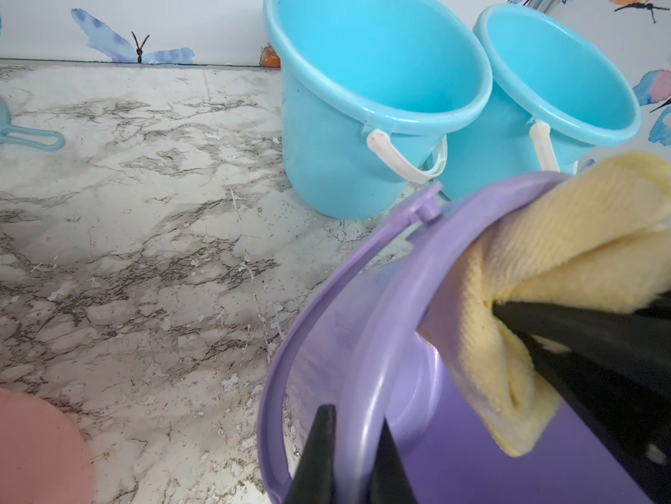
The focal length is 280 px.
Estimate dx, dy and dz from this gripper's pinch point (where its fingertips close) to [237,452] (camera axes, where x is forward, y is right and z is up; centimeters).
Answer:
(15.5, -9.0, -11.4)

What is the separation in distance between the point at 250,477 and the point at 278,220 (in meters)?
0.30

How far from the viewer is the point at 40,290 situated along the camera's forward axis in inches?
10.57

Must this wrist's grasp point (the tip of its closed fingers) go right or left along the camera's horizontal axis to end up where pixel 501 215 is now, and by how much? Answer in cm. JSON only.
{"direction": "right", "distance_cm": 4.5}

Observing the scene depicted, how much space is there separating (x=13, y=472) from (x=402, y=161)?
36.8 centimetres

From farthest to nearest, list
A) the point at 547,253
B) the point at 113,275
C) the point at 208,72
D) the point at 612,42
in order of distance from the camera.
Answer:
the point at 612,42
the point at 208,72
the point at 113,275
the point at 547,253

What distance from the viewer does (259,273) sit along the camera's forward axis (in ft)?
1.05

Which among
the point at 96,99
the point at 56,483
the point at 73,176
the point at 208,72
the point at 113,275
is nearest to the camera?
the point at 56,483

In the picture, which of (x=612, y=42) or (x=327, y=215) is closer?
(x=327, y=215)

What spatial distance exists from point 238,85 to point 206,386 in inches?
15.73

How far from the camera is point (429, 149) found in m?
0.27

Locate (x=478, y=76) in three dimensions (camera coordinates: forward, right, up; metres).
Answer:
(0.259, 0.132, 0.151)

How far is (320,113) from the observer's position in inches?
9.14

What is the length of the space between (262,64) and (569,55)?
45.5 centimetres

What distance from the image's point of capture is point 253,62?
0.49 metres

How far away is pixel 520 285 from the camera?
0.269 feet

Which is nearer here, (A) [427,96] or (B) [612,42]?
(A) [427,96]

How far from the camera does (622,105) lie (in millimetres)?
321

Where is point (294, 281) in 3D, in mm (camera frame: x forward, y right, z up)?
(327, -47, -32)

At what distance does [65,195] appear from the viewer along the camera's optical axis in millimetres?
311

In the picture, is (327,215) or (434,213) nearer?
(434,213)

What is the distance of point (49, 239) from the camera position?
28.8cm

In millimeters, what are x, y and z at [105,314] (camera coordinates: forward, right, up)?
(272, -217, -56)

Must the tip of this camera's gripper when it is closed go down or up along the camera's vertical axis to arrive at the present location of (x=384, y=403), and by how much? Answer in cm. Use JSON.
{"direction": "up", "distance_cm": 2.0}

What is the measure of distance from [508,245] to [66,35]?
571mm

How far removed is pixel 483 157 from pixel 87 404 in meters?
0.46

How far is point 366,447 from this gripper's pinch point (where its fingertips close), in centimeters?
3.3
